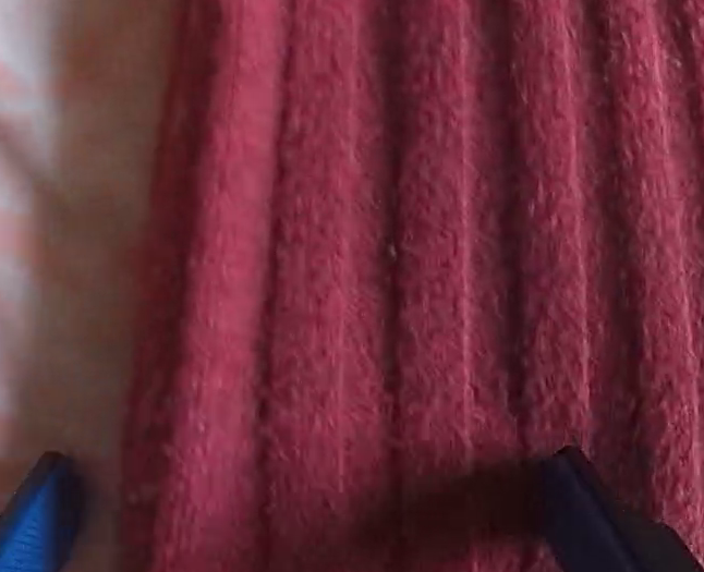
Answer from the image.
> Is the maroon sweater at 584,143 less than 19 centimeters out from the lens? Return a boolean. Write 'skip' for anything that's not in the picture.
True
